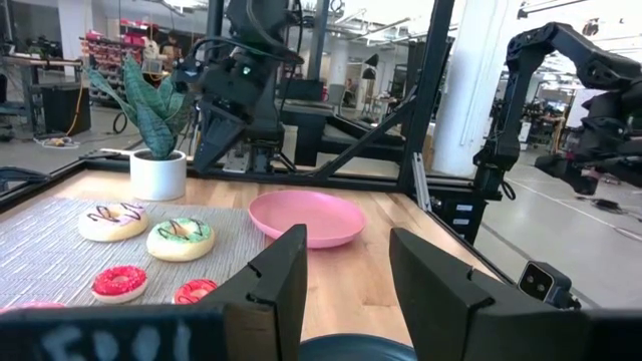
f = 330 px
Query: Does the red donut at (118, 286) lie to the left of the claw here? Yes or no?
Result: yes
Query: Is the black plate at (344, 346) farther from the gripper's fingertips than 20 inches, taking the shortest straight path? Yes or no?
Result: no
Query: Tell me if the red donut is up or down from the black plate at (344, 346) in this photo.
Result: up
